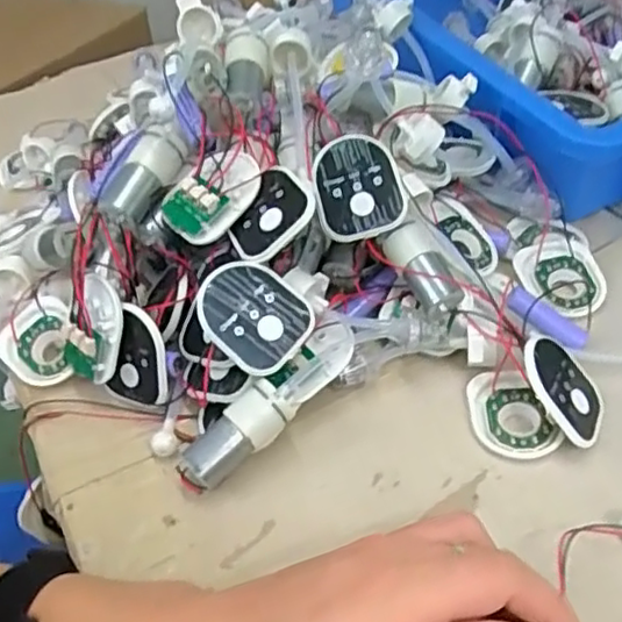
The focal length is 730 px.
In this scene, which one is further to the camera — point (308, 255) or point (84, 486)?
point (308, 255)

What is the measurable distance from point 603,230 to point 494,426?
0.679 feet

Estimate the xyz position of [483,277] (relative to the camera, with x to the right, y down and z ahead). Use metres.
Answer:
(0.108, -0.021, 0.459)

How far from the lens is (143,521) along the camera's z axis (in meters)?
0.360

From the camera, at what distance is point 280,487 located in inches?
14.64

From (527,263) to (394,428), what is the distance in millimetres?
156

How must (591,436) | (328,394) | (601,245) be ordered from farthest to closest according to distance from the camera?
(601,245), (328,394), (591,436)

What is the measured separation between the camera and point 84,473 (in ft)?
1.263

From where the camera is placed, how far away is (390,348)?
0.428m

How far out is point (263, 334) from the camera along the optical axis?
37.6cm

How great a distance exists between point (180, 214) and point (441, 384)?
0.574 feet

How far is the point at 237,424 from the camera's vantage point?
36.5 centimetres

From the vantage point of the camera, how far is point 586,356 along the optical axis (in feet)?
1.339

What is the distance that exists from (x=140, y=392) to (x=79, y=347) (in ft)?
0.136

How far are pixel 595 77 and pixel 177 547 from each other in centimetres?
47.8

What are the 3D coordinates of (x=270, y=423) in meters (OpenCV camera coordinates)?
(-0.021, 0.057, 0.368)

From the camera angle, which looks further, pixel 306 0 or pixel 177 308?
pixel 306 0

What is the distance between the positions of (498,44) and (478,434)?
14.91 inches

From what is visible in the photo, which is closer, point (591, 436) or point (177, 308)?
point (591, 436)

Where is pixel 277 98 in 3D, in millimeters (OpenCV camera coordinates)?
(-21, -133, 466)

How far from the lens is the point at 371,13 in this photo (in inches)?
22.25

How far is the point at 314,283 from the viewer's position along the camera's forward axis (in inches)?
16.08

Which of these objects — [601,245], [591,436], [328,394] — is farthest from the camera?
[601,245]
